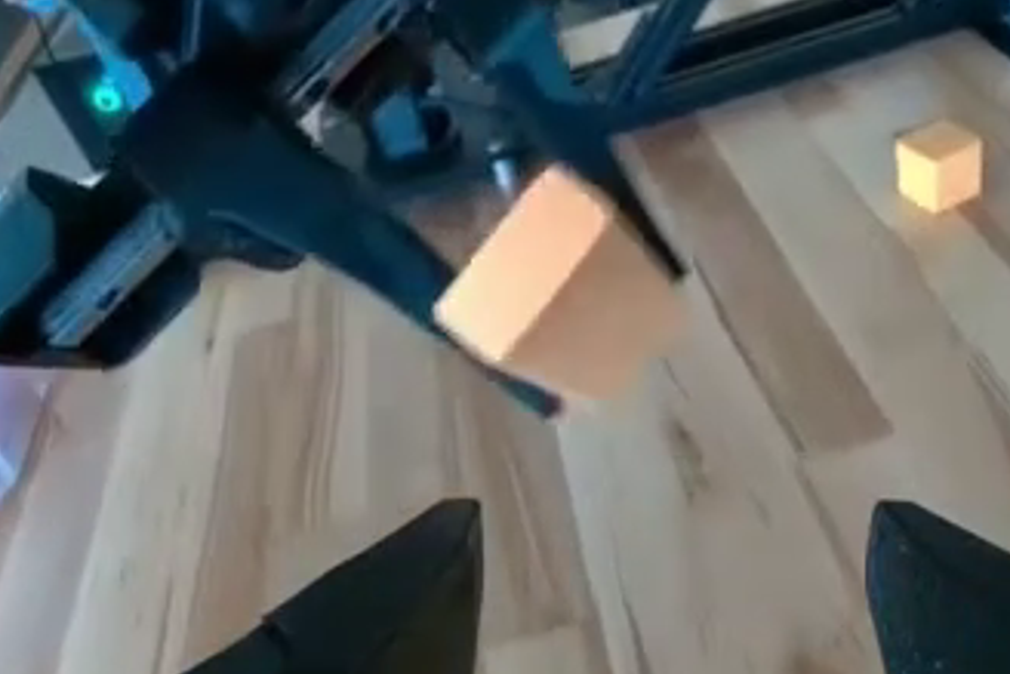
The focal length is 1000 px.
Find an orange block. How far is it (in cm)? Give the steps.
Pixel: (940, 152)
Edges: (939, 121), (939, 210)
Size in pixels = 210 - 121 = 89 px
True size ≈ 4.6 cm
Distance = focal length * true size / size in pixels = 1000 * 4.6 / 89 = 51.7 cm
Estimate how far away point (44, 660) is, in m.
0.41
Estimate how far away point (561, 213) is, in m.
0.17
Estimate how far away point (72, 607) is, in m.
0.43
